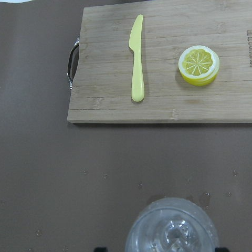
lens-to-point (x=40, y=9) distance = 54.7cm
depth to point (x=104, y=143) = 41.7cm
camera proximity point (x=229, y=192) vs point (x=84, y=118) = point (x=229, y=192)
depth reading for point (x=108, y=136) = 41.8cm
